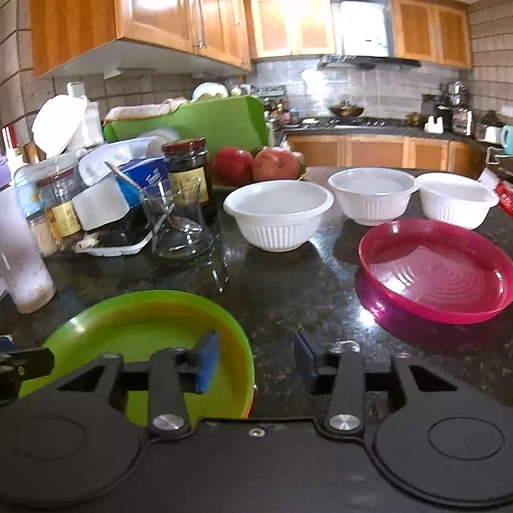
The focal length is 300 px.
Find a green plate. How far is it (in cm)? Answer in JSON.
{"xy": [141, 323], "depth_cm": 24.9}
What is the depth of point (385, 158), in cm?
232.9
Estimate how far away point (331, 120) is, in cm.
252.4
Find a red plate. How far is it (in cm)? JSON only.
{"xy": [442, 272], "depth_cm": 27.8}
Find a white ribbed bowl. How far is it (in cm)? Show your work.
Location: (276, 216)
Opposite edges: (232, 216), (321, 216)
Apparent size = 321 - 232 = 89 px
True size ~ 9.4 cm
Depth = focal length * true size / apparent size = 300 * 9.4 / 89 = 31.7 cm
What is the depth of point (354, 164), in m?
2.406
